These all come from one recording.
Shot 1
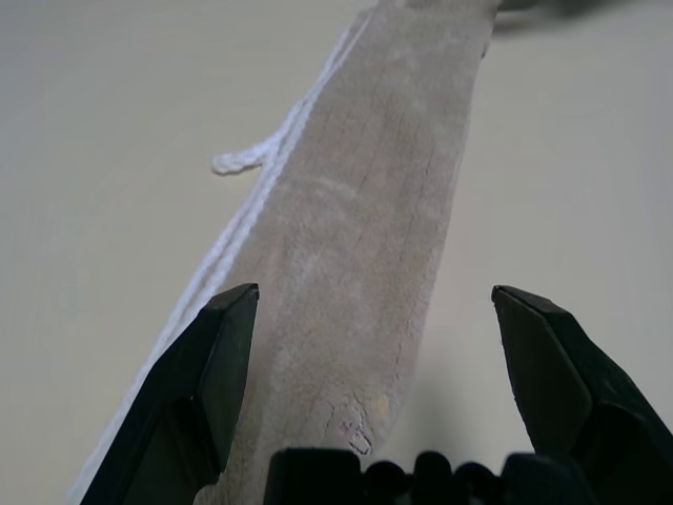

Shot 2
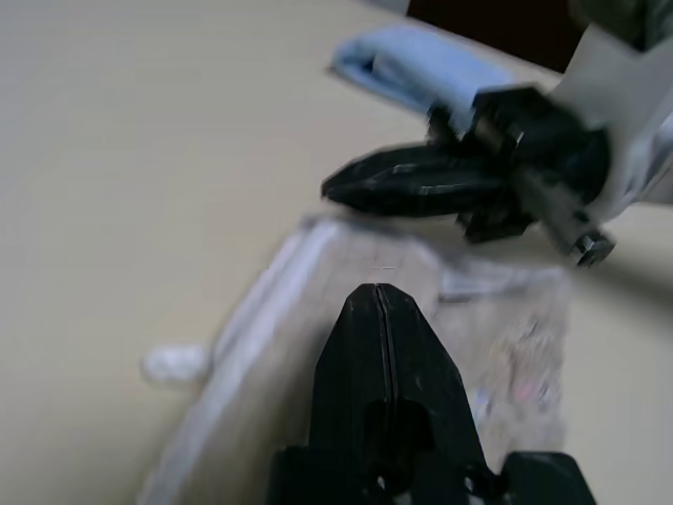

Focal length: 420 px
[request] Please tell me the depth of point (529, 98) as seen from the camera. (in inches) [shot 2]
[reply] I'd say 7.4 in.
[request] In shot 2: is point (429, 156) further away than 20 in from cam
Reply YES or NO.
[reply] NO.
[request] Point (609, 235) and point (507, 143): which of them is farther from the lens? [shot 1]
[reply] I'd go with point (507, 143).
